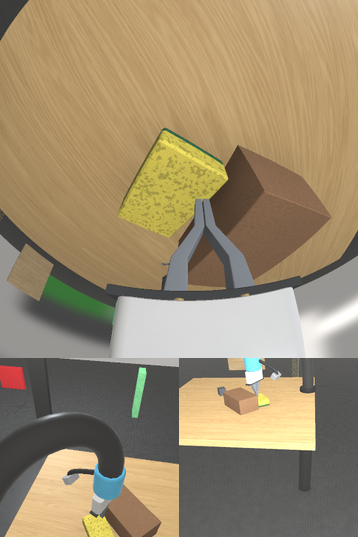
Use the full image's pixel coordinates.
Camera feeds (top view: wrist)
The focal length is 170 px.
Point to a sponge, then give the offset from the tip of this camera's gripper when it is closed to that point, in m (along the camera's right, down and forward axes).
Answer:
(171, 184), offset (-0.025, -0.016, 0.007)

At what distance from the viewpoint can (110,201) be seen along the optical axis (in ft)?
0.659

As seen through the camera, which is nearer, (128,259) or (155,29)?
(155,29)

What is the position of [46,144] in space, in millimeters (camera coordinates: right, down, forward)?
(-156, -40, 155)

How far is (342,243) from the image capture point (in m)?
0.289

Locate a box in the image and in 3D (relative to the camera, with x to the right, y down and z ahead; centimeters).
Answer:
(257,217), at (5.6, 2.7, 11.0)

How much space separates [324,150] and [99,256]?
417mm

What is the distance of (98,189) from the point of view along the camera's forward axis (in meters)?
0.190

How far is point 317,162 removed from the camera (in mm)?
156

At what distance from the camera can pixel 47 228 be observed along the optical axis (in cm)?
26.0

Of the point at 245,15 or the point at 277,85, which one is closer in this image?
the point at 245,15

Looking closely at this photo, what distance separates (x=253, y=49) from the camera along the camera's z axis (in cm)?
10.0

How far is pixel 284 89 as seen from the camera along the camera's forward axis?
0.117m

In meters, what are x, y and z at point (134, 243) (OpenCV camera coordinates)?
(-0.073, 0.105, 0.256)

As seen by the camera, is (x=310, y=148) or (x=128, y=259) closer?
(x=310, y=148)

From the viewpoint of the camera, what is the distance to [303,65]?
0.328ft

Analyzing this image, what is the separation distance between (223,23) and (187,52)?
0.134 ft

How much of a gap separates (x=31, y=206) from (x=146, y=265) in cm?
24.9

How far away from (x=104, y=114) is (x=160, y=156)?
2.68 inches
